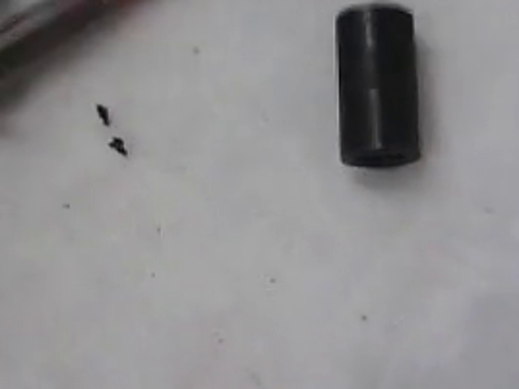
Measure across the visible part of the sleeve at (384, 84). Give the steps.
Physical size ≈ 1.8 cm
Edges: (337, 86), (416, 83)
Apparent size = √((416 − 337)² + (86 − 83)²) = 79 px
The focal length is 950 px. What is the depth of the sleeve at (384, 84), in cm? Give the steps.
Depth = focal length × physical size ÷ apparent size = 950 × 1.8 ÷ 79 = 21.6 cm
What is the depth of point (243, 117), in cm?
22.2
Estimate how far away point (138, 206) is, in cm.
21.9
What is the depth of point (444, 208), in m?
0.217
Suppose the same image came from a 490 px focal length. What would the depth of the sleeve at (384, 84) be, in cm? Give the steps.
Depth = focal length × physical size ÷ apparent size = 490 × 1.8 ÷ 79 = 11.2 cm
